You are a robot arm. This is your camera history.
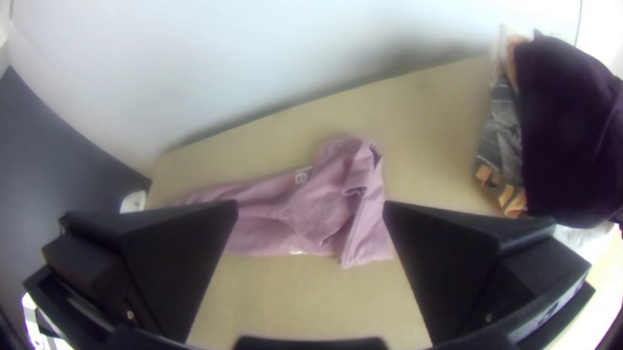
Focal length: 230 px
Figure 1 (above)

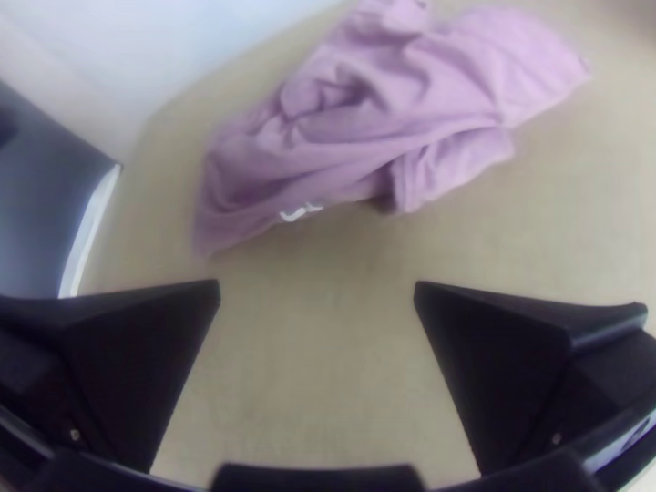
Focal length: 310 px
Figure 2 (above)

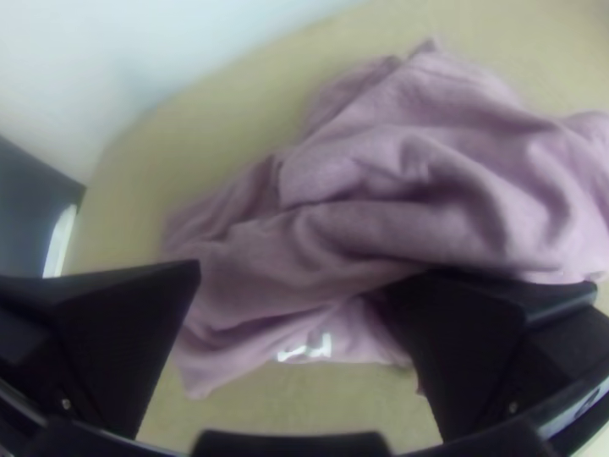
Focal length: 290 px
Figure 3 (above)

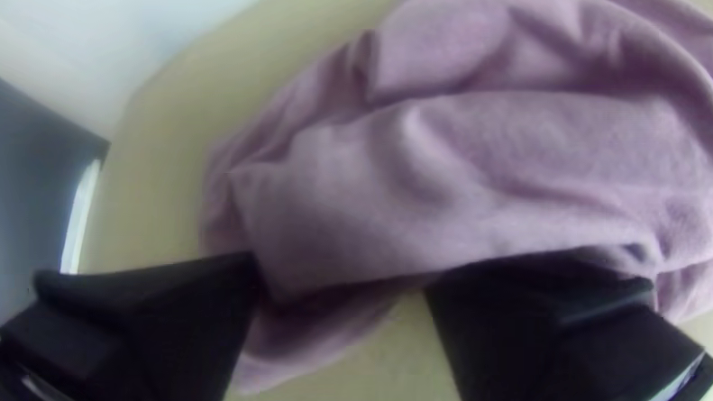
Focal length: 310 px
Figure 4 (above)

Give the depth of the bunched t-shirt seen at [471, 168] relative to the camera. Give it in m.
0.083 m
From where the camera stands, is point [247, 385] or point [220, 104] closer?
point [247, 385]
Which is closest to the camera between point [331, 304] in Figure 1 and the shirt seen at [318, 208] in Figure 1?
point [331, 304] in Figure 1
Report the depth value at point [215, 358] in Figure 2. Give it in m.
0.214 m
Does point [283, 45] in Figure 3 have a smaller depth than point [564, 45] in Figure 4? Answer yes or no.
no
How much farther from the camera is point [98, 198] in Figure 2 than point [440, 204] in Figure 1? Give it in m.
0.556 m
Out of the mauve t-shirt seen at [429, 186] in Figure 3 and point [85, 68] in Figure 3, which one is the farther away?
point [85, 68] in Figure 3
